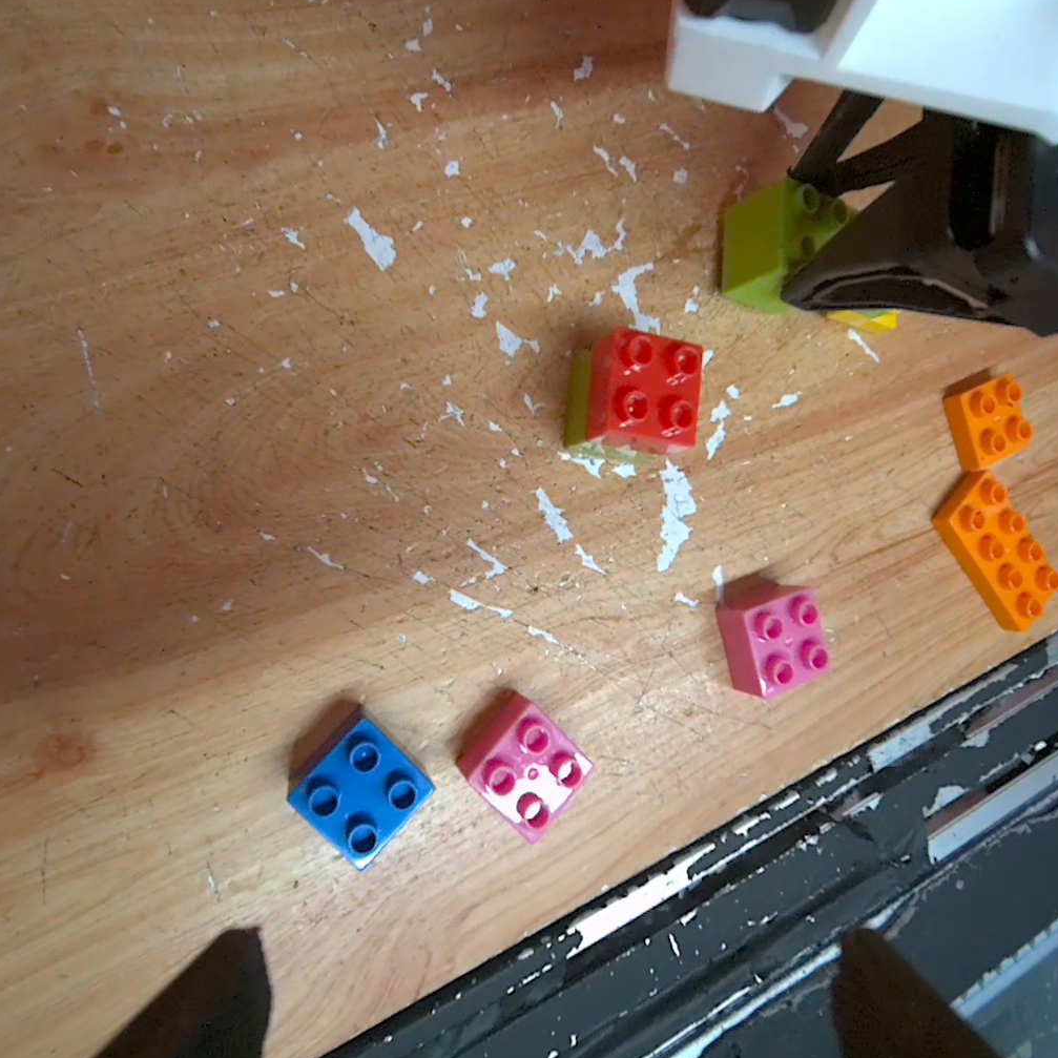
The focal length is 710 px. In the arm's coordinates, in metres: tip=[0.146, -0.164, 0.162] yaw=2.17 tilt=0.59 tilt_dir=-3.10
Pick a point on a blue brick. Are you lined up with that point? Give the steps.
Blue brick: at (358, 787)
Going straight down, the gripper lands at: (403, 749)
Offset right in the picture ~ -0.014 m
Offset up in the picture ~ -0.010 m
Picture right, in the arm's axes = (cos(yaw), sin(yaw)) = (cos(2.17), sin(2.17)) = (-0.564, 0.826)
Picture up, in the arm's axes = (-sin(yaw), cos(yaw)) = (-0.826, -0.564)
Move = offset right * picture right + offset up * picture up = -0.014 * (-0.564, 0.826) + (-0.010) * (-0.826, -0.564) = (0.016, -0.006) m
Target = tip + move = (0.146, -0.164) + (0.016, -0.006) = (0.162, -0.170) m
Distance to move = sqrt(0.016**2 + (-0.006)**2) = 0.017 m
Lined up (within 0.02 m)? 0.017 < 0.02, so yes
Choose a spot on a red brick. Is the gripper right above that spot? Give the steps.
Red brick: at (651, 390)
Going straight down, the gripper lands at: (403, 749)
Offset right in the picture ~ 0.075 m
Offset up in the picture ~ 0.105 m
Picture right, in the arm's axes = (cos(yaw), sin(yaw)) = (cos(2.17), sin(2.17)) = (-0.564, 0.826)
Picture up, in the arm's axes = (-sin(yaw), cos(yaw)) = (-0.826, -0.564)
Move = offset right * picture right + offset up * picture up = 0.075 * (-0.564, 0.826) + 0.105 * (-0.826, -0.564) = (-0.129, 0.003) m
Target = tip + move = (0.146, -0.164) + (-0.129, 0.003) = (0.017, -0.161) m
Distance to move = sqrt((-0.129)**2 + 0.003**2) = 0.129 m
Lined up (within 0.02 m)? 0.129 >= 0.02, so no
